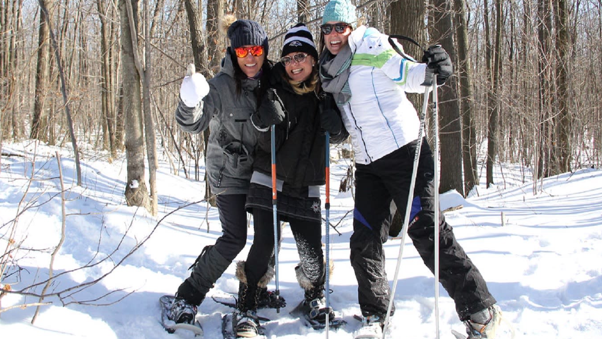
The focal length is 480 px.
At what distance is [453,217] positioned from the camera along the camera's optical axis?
5454mm

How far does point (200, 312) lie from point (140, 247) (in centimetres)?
115

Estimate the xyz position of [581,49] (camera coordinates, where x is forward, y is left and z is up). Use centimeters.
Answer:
(1736, -1021, 435)

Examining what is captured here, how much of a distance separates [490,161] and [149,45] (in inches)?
379

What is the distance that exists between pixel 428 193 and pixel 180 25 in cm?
1468

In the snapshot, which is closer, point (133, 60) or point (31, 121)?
point (133, 60)

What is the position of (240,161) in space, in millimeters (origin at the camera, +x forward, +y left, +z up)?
(3212, 410, 57)

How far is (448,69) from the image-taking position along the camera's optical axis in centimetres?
260

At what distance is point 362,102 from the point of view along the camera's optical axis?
2.93 m

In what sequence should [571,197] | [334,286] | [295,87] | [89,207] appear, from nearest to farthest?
[295,87] → [334,286] → [89,207] → [571,197]

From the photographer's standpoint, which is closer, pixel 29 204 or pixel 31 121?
pixel 29 204

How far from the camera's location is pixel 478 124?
2007cm

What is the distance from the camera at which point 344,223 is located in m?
6.35

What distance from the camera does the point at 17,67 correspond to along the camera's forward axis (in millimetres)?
19721

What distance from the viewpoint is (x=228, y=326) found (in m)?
3.05

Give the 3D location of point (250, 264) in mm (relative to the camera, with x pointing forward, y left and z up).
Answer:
(3137, 333, -626)

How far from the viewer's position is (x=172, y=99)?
59.4ft

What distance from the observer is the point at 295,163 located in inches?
124

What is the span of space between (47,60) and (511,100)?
16904 mm

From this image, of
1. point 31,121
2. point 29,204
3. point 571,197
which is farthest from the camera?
point 31,121

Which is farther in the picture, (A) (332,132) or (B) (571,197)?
(B) (571,197)

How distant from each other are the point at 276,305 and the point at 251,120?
1.31 meters

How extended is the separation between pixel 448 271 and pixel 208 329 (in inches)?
62.3
